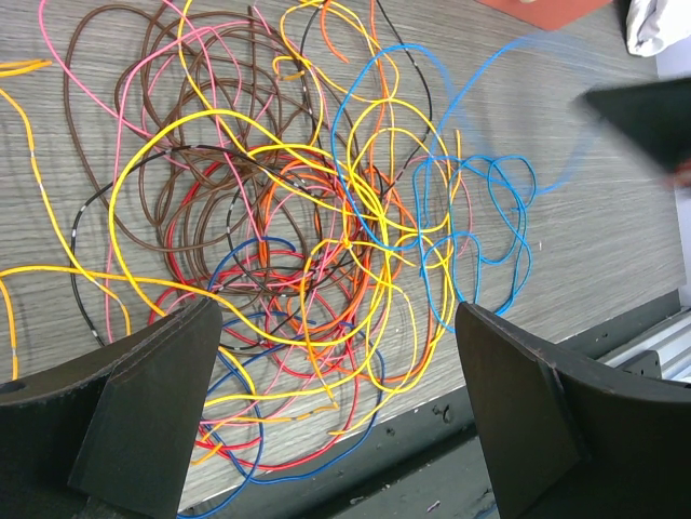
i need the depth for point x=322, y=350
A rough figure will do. around 25 centimeters
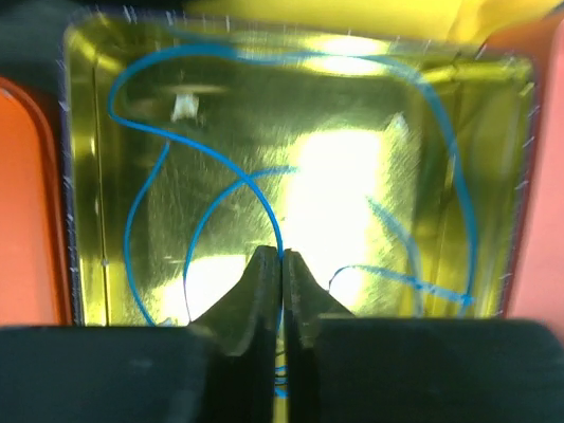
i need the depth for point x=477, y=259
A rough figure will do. around 19 centimeters
